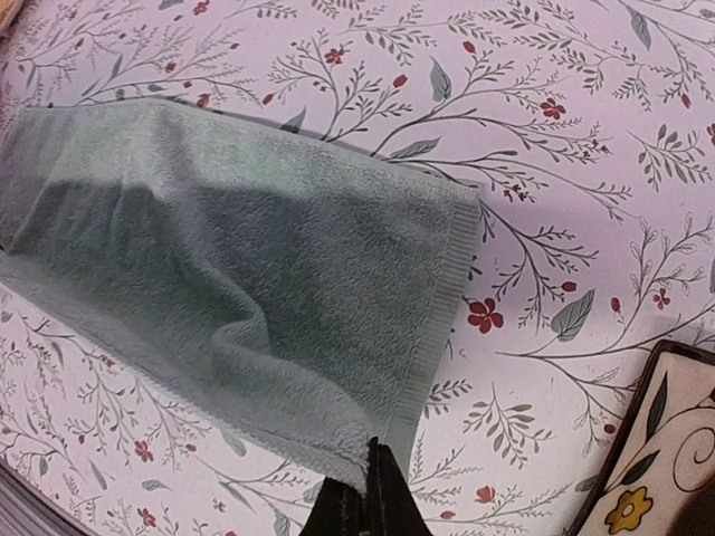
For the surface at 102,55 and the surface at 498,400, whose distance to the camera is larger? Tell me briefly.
The more distant is the surface at 102,55.
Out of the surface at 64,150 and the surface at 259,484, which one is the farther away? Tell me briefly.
That would be the surface at 64,150.
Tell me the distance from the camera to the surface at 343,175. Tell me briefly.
Depth: 20.7 centimetres.
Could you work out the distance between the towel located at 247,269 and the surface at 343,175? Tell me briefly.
They're about 7.6 centimetres apart.
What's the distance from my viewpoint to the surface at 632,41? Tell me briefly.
Its depth is about 18.1 centimetres.
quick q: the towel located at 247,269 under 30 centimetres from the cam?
Yes
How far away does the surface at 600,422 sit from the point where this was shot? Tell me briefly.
The camera is 17.2 centimetres from the surface at 600,422.
